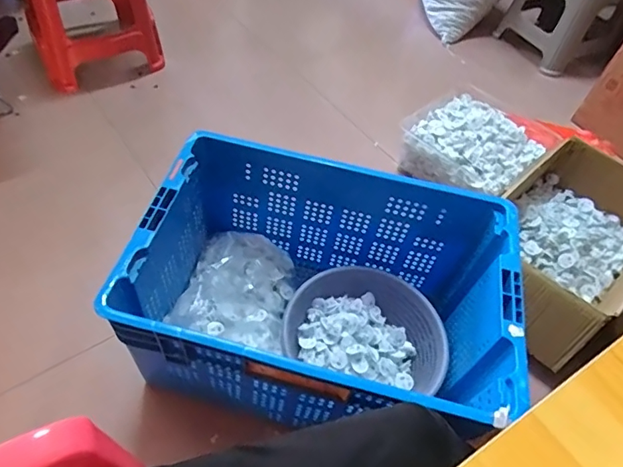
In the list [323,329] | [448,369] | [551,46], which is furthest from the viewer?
[551,46]

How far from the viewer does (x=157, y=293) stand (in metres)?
0.79

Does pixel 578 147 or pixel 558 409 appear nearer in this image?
pixel 558 409

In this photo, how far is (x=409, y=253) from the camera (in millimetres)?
978

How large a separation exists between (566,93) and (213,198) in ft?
4.90

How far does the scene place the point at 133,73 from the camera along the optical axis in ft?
4.67

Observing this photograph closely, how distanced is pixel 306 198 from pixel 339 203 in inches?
2.50

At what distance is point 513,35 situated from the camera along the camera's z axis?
1786 millimetres

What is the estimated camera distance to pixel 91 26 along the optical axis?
5.163ft

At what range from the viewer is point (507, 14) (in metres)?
1.75

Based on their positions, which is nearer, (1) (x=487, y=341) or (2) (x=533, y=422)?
(2) (x=533, y=422)

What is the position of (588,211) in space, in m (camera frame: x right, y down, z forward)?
(0.678, -0.054, 1.228)

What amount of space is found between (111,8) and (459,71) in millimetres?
1207

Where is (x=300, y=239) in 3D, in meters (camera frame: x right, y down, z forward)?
(-0.024, 0.012, 1.024)

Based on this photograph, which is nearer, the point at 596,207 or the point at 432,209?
the point at 432,209

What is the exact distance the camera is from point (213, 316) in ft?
2.86

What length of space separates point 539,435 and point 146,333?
488 millimetres

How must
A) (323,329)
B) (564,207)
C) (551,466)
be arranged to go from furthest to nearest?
1. (564,207)
2. (323,329)
3. (551,466)

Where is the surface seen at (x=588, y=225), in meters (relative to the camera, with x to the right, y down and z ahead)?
(0.660, -0.018, 1.196)

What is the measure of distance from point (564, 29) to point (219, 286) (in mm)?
1437

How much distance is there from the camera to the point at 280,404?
0.78 metres

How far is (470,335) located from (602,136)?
988mm

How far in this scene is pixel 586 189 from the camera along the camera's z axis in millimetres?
1257
